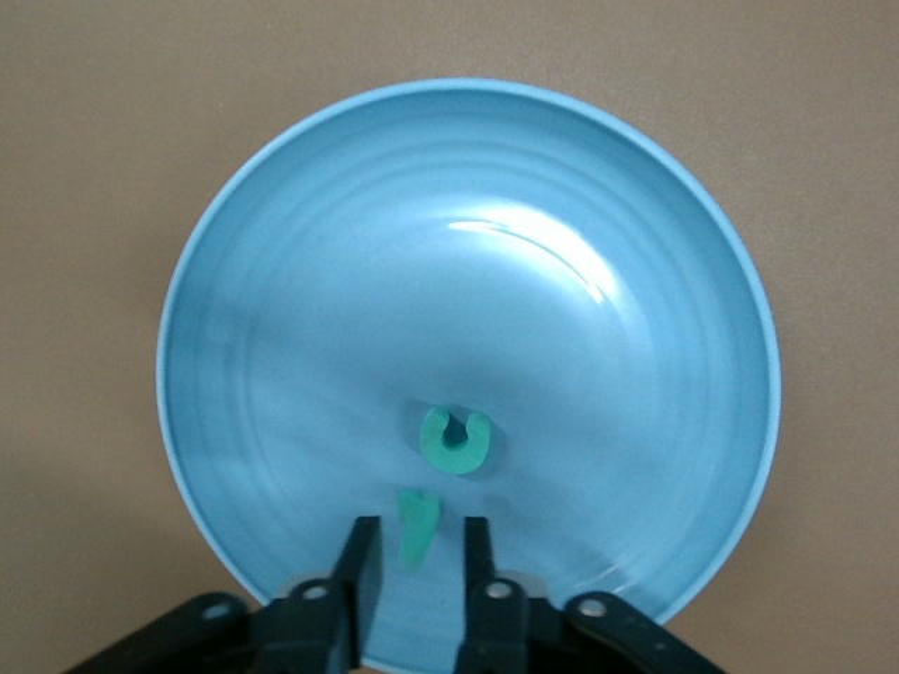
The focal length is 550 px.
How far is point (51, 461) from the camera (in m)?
0.220
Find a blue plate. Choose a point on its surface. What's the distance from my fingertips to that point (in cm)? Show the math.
Where the fingertips would meet: at (419, 548), depth ~ 16.4 cm
Blue plate: at (462, 253), depth ~ 18.4 cm
Forward = object depth - fingertip depth = 18.4 - 16.4 = 2.0 cm
Right of the fingertips ~ 1.3 cm
Down from the fingertips ~ -9.3 cm
Total distance = sqrt(forward**2 + right**2 + down**2) = sqrt(2.0**2 + 1.3**2 + (-9.3)**2) = 9.6 cm
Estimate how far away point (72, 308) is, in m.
0.207
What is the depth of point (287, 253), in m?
0.185
